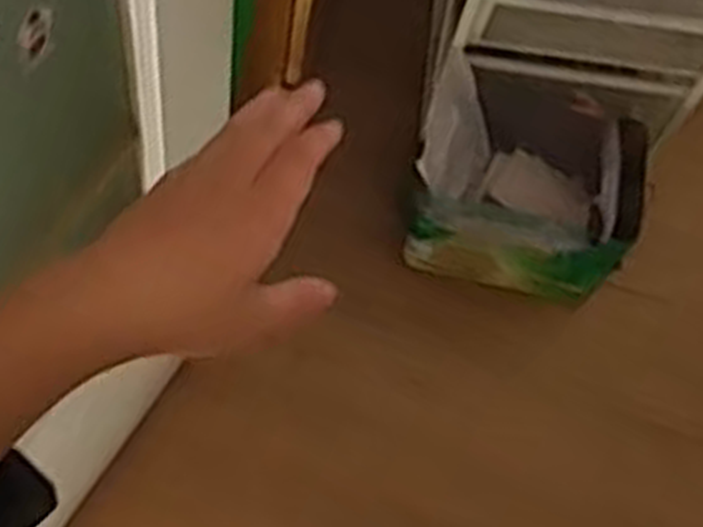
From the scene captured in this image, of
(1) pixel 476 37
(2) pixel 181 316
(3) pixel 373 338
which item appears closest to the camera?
(2) pixel 181 316

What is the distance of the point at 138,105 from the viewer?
0.889 m

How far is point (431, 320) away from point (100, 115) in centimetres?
89.4

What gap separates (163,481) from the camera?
60.65 inches

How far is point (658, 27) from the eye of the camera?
4.799 feet

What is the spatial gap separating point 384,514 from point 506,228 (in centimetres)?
43.8

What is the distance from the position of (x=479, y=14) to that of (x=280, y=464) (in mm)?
666

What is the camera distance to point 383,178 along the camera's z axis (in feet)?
5.444

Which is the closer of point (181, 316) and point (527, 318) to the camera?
point (181, 316)

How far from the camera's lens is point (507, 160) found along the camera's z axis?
165.7 cm

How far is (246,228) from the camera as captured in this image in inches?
19.06

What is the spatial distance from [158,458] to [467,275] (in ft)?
1.664

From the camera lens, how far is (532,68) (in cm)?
156.3

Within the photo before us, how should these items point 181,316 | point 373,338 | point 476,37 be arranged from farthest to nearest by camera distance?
1. point 373,338
2. point 476,37
3. point 181,316

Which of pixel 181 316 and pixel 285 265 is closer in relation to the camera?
pixel 181 316

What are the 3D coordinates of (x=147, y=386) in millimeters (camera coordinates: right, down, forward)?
(-266, 161, 1465)

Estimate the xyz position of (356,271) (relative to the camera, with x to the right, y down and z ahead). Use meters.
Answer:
(0.007, 0.012, 1.650)

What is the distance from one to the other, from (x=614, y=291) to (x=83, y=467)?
2.571 feet

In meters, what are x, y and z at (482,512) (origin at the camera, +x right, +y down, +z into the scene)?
(0.183, 0.350, 1.613)

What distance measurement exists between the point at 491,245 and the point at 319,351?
0.933ft

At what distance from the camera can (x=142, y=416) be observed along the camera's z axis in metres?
1.512

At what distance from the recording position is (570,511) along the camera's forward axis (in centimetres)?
160.0

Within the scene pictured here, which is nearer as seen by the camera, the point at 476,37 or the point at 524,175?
the point at 476,37
